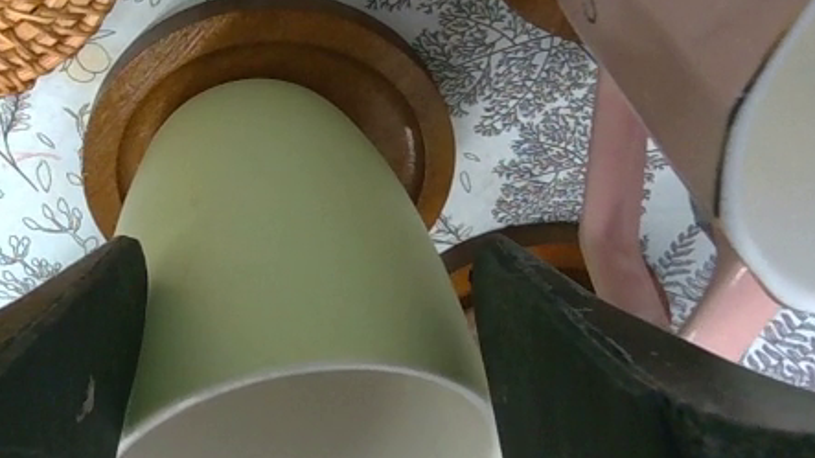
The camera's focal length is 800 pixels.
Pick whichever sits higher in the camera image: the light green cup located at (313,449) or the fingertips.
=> the fingertips
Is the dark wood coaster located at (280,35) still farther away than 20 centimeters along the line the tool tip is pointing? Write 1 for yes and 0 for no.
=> 0
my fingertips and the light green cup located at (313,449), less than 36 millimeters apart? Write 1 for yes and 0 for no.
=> 0
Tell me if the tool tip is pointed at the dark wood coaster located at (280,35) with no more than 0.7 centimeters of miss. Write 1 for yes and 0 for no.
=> 0
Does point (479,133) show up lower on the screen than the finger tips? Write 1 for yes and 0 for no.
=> 0
